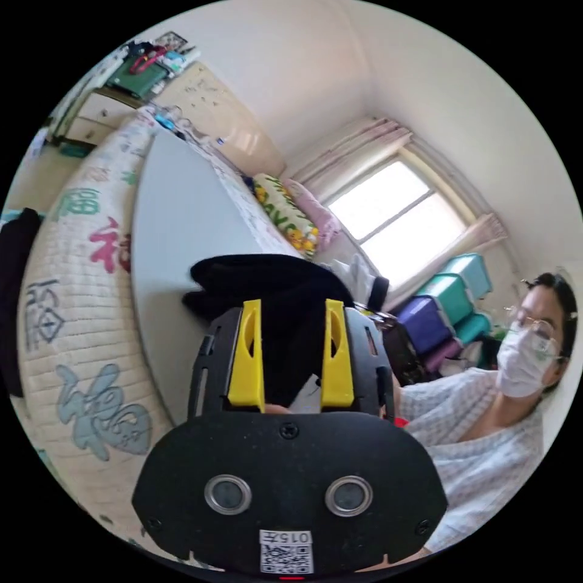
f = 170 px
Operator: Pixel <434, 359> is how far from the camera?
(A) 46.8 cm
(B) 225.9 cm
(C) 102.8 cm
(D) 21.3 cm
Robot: (C) 102.8 cm
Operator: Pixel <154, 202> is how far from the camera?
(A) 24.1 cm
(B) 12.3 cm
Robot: (A) 24.1 cm
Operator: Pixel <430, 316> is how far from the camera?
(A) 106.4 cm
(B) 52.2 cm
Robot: (A) 106.4 cm
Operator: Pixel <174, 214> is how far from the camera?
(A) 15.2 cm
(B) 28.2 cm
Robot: (B) 28.2 cm
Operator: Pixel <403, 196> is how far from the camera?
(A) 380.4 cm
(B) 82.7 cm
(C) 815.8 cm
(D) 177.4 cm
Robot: (D) 177.4 cm
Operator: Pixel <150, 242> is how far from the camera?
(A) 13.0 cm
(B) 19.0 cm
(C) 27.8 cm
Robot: (B) 19.0 cm
